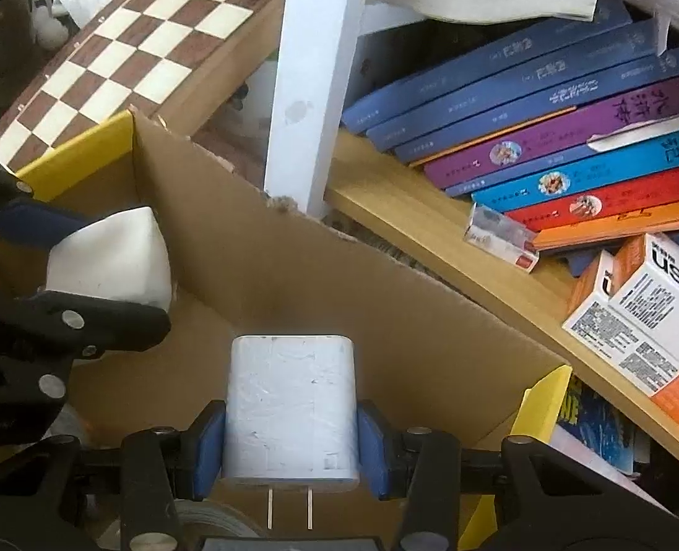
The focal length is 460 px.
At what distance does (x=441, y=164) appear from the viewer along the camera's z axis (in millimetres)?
330

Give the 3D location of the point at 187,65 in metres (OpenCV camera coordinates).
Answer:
(-0.094, -0.136, 0.263)

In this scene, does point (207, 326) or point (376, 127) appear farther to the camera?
point (376, 127)

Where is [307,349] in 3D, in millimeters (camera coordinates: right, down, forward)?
(-10, 23, 140)

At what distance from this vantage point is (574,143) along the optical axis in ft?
0.87

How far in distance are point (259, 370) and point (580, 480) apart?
0.10 meters

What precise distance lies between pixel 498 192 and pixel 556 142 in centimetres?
6.1

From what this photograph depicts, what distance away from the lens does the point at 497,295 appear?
287 mm

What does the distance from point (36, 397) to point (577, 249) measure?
12.70 inches

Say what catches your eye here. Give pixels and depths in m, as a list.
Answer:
- box (304, 260): 0.204 m
- white block (112, 260): 0.151 m
- white plug charger (291, 409): 0.128 m

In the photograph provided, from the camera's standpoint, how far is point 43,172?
0.576 feet

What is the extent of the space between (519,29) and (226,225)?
0.730 feet

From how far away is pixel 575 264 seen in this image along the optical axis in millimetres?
309

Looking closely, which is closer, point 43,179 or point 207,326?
point 43,179

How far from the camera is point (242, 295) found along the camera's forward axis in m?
0.25

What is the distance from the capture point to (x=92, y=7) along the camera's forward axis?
383 millimetres

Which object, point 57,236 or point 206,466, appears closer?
point 206,466

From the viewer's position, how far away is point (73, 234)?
0.15 m
